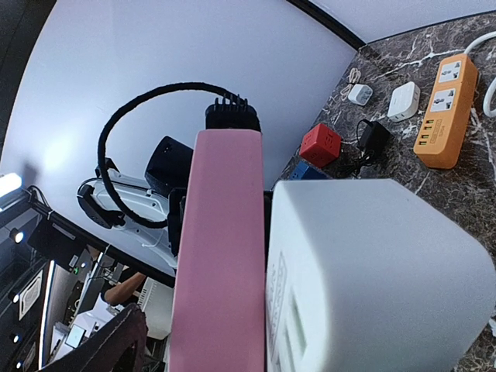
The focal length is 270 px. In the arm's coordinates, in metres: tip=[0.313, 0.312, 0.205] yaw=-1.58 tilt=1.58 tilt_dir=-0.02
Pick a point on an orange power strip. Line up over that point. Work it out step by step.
Orange power strip: at (442, 133)
Going straight down, the gripper lands at: (444, 366)
Gap right in the picture ≈ 0.153 m
Gap up in the picture ≈ 0.172 m
Picture right, in the arm's axes = (cos(yaw), sin(yaw)) = (cos(-1.58), sin(-1.58)) = (-0.009, -1.000)
Picture up, in the arm's axes = (-sin(yaw), cos(yaw)) = (1.000, -0.009)
Move = gap right · picture right + gap up · picture up = 0.153 · (-0.009, -1.000) + 0.172 · (1.000, -0.009) = (0.171, -0.155) m
Goal = tip + move = (0.313, 0.312) + (0.171, -0.155) = (0.484, 0.157) m
Length of the move = √(0.171² + (-0.155)²) = 0.231 m
Lined up already (within 0.02 m)? 0.231 ≥ 0.02, so no
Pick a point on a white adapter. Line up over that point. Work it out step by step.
White adapter: at (404, 105)
Going straight down, the gripper lands at: (444, 366)
Gap right in the picture ≈ 0.179 m, after correcting for the viewing angle (in raw pixels, the point is left of the landing spot)
Gap up in the picture ≈ 0.299 m
Picture right, in the arm's axes = (cos(yaw), sin(yaw)) = (cos(-1.58), sin(-1.58)) = (-0.009, -1.000)
Picture up, in the arm's axes = (-sin(yaw), cos(yaw)) = (1.000, -0.009)
Move = gap right · picture right + gap up · picture up = 0.179 · (-0.009, -1.000) + 0.299 · (1.000, -0.009) = (0.297, -0.182) m
Goal = tip + move = (0.313, 0.312) + (0.297, -0.182) = (0.610, 0.130) m
Length of the move = √(0.297² + (-0.182)²) = 0.348 m
Lined up already (within 0.02 m)? 0.348 ≥ 0.02, so no
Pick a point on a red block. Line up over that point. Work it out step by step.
Red block: at (321, 145)
Going straight down, the gripper lands at: (444, 366)
Gap right in the picture ≈ 0.040 m, after correcting for the viewing angle (in raw pixels, the point is left of the landing spot)
Gap up in the picture ≈ 0.412 m
Picture right, in the arm's axes = (cos(yaw), sin(yaw)) = (cos(-1.58), sin(-1.58)) = (-0.009, -1.000)
Picture up, in the arm's axes = (-sin(yaw), cos(yaw)) = (1.000, -0.009)
Move = gap right · picture right + gap up · picture up = 0.040 · (-0.009, -1.000) + 0.412 · (1.000, -0.009) = (0.412, -0.044) m
Goal = tip + move = (0.313, 0.312) + (0.412, -0.044) = (0.725, 0.268) m
Length of the move = √(0.412² + (-0.044)²) = 0.414 m
Lined up already (within 0.02 m)? 0.414 ≥ 0.02, so no
